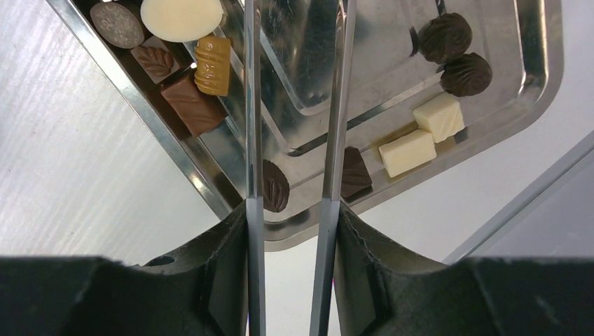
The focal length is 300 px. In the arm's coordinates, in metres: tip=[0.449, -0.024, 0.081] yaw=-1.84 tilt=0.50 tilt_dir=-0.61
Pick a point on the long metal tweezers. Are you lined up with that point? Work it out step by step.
Long metal tweezers: pixel (324, 271)
Where the gripper would land: (275, 152)
Error right in the image ≈ 0.004 m
Error up in the image ≈ -0.002 m
Image right, in the arm's axes = (cos(yaw), sin(yaw)) = (cos(-1.84), sin(-1.84)) = (-0.266, -0.964)
Image up, in the arm's axes = (-sin(yaw), cos(yaw)) = (0.964, -0.266)
Move = error right × image right + error up × image up = 0.004 × (-0.266, -0.964) + (-0.002) × (0.964, -0.266) = (-0.003, -0.003) m
Goal = tip + move = (0.449, -0.024) + (-0.003, -0.003) = (0.446, -0.027) m
Length of the move = √((-0.003)² + (-0.003)²) = 0.004 m
Lined up (within 0.02 m)? 0.004 < 0.02, so yes
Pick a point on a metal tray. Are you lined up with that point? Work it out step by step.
Metal tray: pixel (516, 24)
Where the gripper would land: (275, 152)
Error right in the image ≈ 0.161 m
Error up in the image ≈ 0.082 m
Image right, in the arm's axes = (cos(yaw), sin(yaw)) = (cos(-1.84), sin(-1.84)) = (-0.266, -0.964)
Image up, in the arm's axes = (-sin(yaw), cos(yaw)) = (0.964, -0.266)
Move = error right × image right + error up × image up = 0.161 × (-0.266, -0.964) + 0.082 × (0.964, -0.266) = (0.036, -0.177) m
Goal = tip + move = (0.449, -0.024) + (0.036, -0.177) = (0.485, -0.201) m
Length of the move = √(0.036² + (-0.177)²) = 0.181 m
Lined up (within 0.02 m)? 0.181 ≥ 0.02, so no
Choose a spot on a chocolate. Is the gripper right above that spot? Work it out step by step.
Chocolate: pixel (466, 76)
Where the gripper would land: (275, 152)
Error right in the image ≈ 0.122 m
Error up in the image ≈ 0.051 m
Image right, in the arm's axes = (cos(yaw), sin(yaw)) = (cos(-1.84), sin(-1.84)) = (-0.266, -0.964)
Image up, in the arm's axes = (-sin(yaw), cos(yaw)) = (0.964, -0.266)
Move = error right × image right + error up × image up = 0.122 × (-0.266, -0.964) + 0.051 × (0.964, -0.266) = (0.017, -0.131) m
Goal = tip + move = (0.449, -0.024) + (0.017, -0.131) = (0.466, -0.155) m
Length of the move = √(0.017² + (-0.131)²) = 0.132 m
Lined up (within 0.02 m)? 0.132 ≥ 0.02, so no
